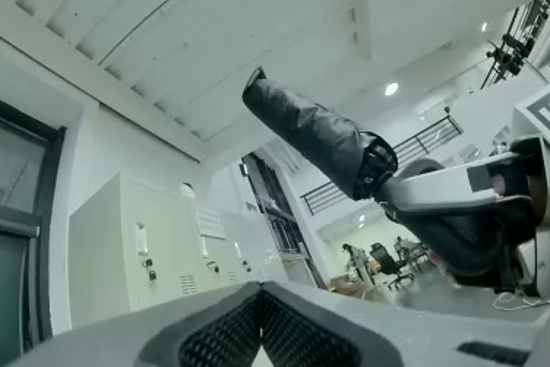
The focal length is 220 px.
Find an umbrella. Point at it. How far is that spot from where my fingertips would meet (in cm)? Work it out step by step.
Where the fingertips would meet: pixel (268, 276), depth ≈ 11.0 cm
Umbrella: pixel (321, 130), depth ≈ 21.5 cm
Forward = object depth - fingertip depth = 21.5 - 11.0 = 10.5 cm
Right of the fingertips ≈ 6.0 cm
Down from the fingertips ≈ -9.8 cm
Distance = sqrt(forward^2 + right^2 + down^2) = sqrt(10.5^2 + 6.0^2 + (-9.8)^2) = 15.6 cm
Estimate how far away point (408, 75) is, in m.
5.27
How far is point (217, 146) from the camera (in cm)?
219.4
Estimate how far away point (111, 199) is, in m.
0.65
